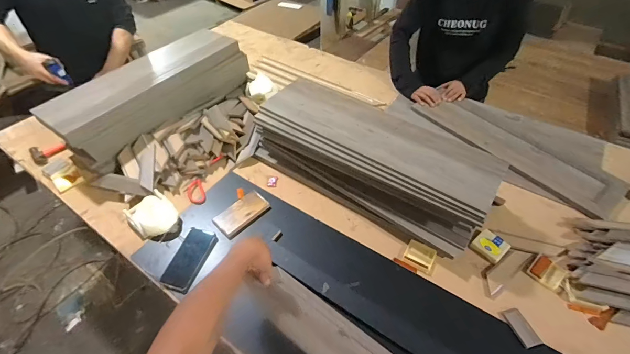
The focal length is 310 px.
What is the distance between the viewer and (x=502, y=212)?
90.5 centimetres

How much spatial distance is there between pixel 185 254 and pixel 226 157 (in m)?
0.346

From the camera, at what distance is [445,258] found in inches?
32.00

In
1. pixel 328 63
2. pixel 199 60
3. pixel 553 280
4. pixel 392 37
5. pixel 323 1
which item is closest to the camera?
pixel 553 280

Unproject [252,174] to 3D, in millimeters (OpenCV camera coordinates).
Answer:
(-203, -9, 1006)

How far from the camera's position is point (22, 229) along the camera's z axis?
1.722 metres

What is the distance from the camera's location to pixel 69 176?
981mm

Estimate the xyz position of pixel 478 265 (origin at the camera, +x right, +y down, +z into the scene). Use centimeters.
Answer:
(41.3, 22.5, 79.7)

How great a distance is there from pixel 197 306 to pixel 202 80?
0.898 metres

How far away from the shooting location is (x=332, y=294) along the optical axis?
73.6cm

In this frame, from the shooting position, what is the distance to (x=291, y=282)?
2.440ft

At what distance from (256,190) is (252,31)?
1030mm

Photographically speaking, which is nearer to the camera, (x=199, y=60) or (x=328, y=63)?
(x=199, y=60)

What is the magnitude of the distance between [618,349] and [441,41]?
1.102m

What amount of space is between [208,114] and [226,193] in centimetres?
30.8

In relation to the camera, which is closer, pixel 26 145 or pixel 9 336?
pixel 26 145

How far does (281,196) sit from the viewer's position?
0.943 m

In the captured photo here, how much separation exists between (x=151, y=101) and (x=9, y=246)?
54.91 inches

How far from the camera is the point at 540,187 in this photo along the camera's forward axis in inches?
37.35

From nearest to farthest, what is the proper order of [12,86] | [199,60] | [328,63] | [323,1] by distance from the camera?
[199,60], [328,63], [12,86], [323,1]

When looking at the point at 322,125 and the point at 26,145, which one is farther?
the point at 26,145

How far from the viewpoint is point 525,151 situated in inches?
40.27

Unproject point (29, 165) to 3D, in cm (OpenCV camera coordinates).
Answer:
(-92.1, -3.8, 99.5)
